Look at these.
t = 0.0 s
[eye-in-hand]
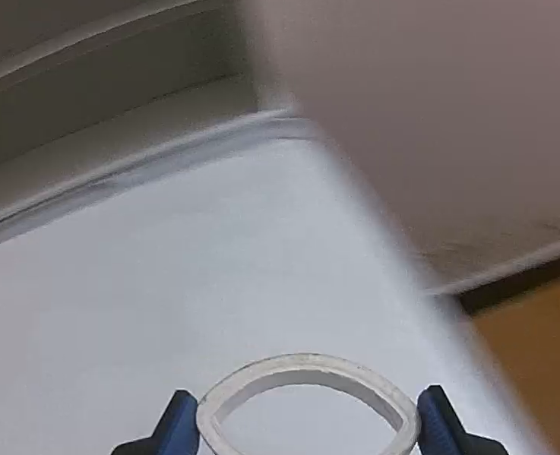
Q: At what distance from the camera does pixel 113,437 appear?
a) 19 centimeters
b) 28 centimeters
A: a)
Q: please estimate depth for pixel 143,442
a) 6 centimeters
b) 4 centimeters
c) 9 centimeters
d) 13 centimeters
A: c)
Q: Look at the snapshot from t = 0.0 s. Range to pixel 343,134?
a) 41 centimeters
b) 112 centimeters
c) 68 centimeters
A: c)
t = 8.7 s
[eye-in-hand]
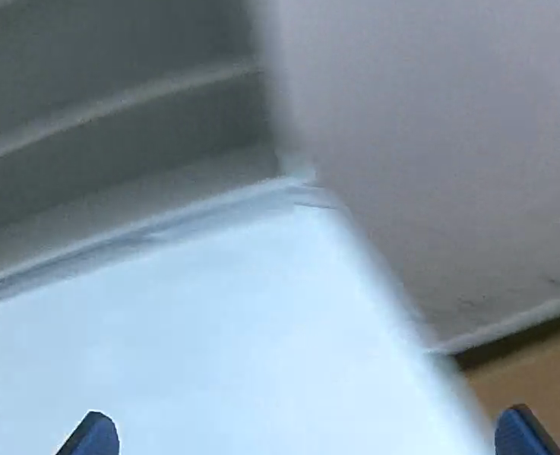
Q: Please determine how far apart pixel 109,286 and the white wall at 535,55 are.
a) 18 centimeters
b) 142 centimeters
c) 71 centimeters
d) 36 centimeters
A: c)
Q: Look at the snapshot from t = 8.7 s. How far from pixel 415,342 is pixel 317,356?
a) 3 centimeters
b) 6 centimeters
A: b)
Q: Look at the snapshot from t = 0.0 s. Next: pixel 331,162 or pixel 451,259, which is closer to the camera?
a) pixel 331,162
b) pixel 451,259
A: a)
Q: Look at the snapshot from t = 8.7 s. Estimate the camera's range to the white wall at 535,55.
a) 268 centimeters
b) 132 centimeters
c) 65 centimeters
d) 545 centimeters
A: c)
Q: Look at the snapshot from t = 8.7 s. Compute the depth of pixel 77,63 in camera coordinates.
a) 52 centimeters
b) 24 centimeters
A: a)
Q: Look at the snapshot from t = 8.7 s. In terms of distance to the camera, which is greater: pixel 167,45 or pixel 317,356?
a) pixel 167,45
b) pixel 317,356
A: a)
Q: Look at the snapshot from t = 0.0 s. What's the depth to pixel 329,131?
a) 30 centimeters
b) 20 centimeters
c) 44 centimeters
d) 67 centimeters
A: d)
